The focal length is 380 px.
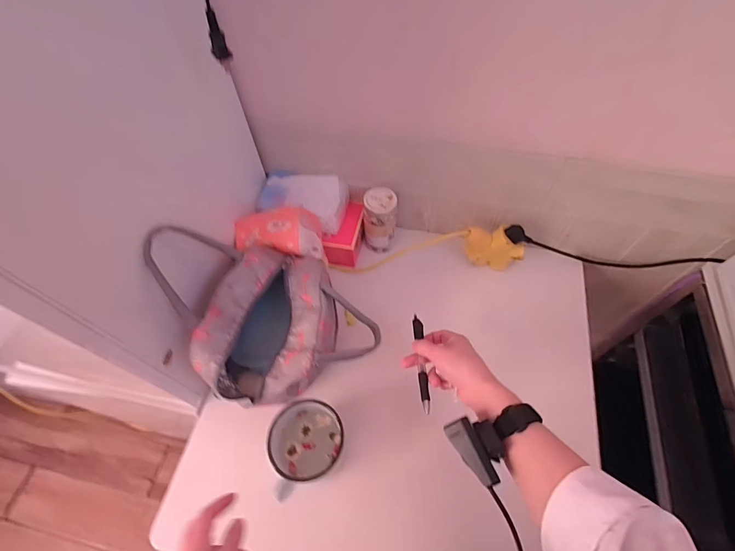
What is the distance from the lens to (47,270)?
407mm

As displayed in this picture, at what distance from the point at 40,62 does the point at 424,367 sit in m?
0.574

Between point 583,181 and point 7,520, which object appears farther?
point 7,520

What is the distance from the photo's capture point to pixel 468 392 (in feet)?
1.462

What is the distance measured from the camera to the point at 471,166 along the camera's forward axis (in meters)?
0.628

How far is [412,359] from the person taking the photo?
537mm

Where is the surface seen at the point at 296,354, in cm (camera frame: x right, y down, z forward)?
(-9.2, 10.2, 49.5)

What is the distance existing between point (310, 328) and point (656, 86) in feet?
1.728

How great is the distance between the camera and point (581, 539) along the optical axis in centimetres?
32.1

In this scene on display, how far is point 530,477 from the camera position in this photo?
0.378 metres

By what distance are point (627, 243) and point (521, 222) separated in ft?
0.619

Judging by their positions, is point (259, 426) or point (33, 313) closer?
point (33, 313)

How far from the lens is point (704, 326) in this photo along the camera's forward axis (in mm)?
647

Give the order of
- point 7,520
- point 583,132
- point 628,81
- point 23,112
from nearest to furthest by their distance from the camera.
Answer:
point 23,112
point 628,81
point 583,132
point 7,520

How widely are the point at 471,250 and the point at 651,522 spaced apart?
448mm

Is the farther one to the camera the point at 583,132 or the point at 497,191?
the point at 497,191

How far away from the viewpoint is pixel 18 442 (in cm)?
124.7

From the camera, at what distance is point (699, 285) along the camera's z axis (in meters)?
0.670

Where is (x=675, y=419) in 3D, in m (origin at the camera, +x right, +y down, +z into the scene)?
(0.540, 0.253, 0.671)

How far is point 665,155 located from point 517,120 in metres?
0.206

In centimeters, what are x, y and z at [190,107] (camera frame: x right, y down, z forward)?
(-26.7, -25.4, 57.6)

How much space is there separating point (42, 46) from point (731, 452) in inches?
40.64

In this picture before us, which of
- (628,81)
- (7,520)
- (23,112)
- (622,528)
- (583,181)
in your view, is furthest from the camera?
(7,520)
